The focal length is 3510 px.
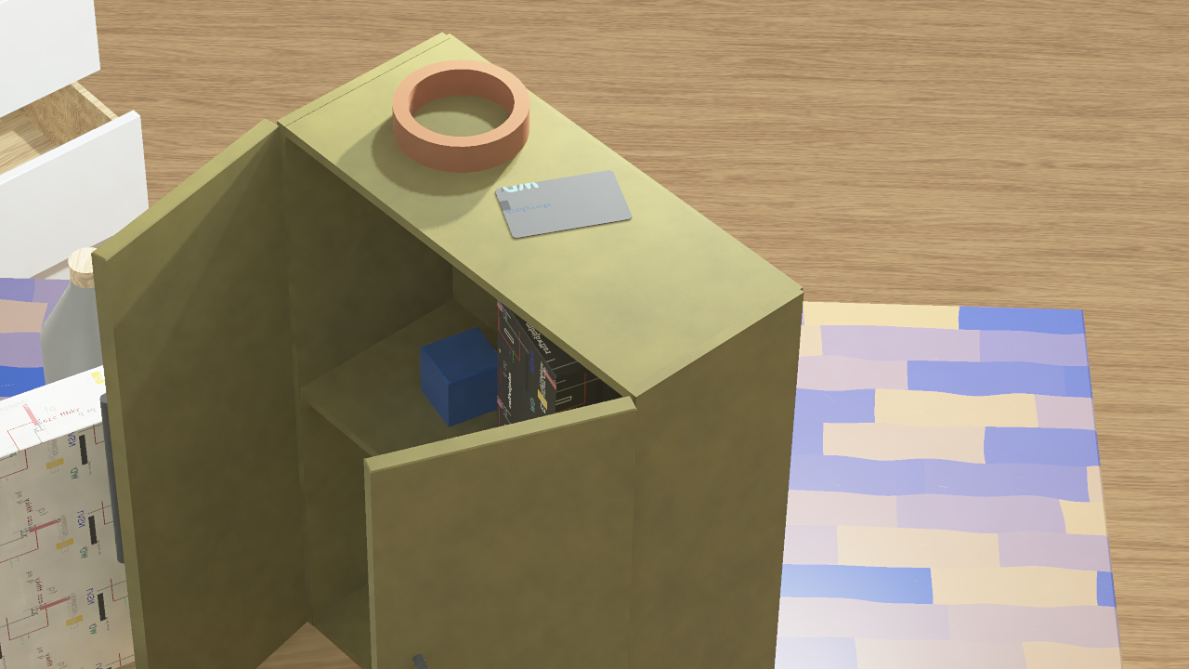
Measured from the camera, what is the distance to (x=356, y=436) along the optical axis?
2.653m

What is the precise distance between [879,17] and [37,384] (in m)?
2.018

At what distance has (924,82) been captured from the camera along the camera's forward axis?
472.6 centimetres

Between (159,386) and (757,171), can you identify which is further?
(757,171)

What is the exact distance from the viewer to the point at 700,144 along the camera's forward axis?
15.166 ft

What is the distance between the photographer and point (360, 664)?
2.836 meters

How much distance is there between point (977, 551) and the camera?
2.949 m

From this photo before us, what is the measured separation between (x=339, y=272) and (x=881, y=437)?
0.611 metres

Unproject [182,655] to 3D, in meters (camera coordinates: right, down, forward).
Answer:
(-0.319, 0.249, 2.724)

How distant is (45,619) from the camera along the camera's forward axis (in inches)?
108.47

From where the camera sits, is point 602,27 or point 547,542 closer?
point 547,542

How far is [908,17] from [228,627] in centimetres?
228.6

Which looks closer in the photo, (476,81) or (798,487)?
(476,81)

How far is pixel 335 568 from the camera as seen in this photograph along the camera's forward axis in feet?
9.353

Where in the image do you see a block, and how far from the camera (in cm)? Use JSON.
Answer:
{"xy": [460, 376], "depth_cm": 263.3}

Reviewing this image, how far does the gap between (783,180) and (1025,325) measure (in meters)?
1.438

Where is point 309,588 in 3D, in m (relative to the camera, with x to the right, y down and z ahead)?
(-0.230, 0.205, 2.842)

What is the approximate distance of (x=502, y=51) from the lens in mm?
4759
